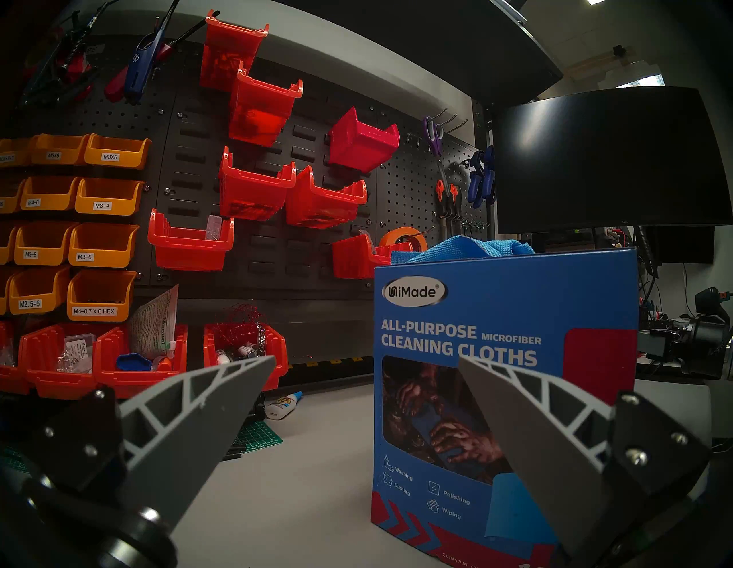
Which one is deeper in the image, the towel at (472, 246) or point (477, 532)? towel at (472, 246)
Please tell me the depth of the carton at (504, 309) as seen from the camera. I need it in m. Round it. 0.17
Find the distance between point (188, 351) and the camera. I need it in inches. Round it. 18
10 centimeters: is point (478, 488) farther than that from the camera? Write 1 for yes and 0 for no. 1
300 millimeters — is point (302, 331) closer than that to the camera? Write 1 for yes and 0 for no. 0
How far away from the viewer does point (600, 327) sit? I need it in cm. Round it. 13
